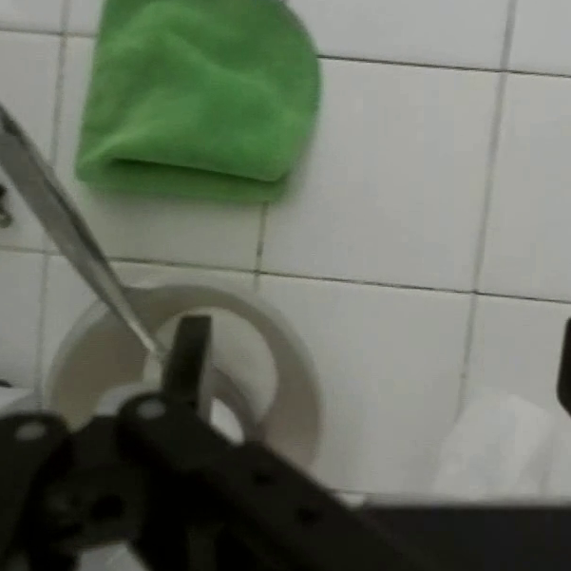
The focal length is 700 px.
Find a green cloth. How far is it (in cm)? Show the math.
Position in the image: (203, 92)
Edges: (95, 52), (319, 93)
Size in pixels = sqrt((319 - 95)^2 + (93 - 52)^2) = 228 px
Real size: about 11.1 cm
Depth = focal length * real size / size in pixels = 700 * 11.1 / 228 = 34.1 cm
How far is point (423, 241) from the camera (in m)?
0.355
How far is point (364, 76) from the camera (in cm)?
34.9
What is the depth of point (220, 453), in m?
0.098
